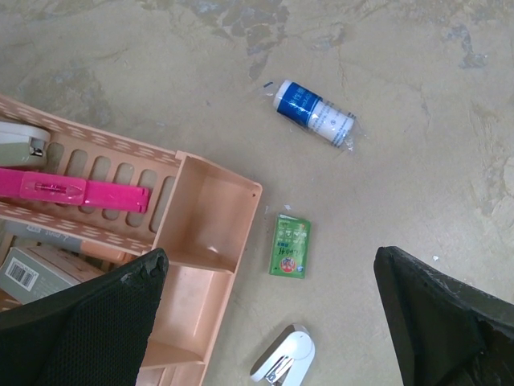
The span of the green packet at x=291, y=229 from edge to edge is 0.033m.
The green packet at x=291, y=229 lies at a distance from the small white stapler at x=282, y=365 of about 0.124m.
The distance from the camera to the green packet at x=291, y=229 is 0.334m.
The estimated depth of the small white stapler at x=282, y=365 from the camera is 0.314m.
